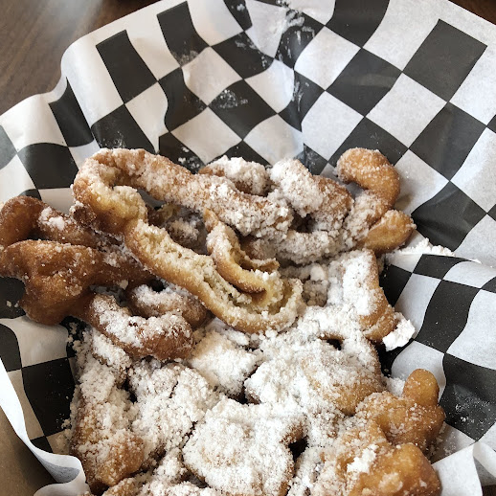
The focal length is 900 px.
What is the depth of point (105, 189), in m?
0.286
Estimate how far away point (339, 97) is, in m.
0.336
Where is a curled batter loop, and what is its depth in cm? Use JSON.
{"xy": [169, 253], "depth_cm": 29.2}
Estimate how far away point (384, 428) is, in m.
0.268
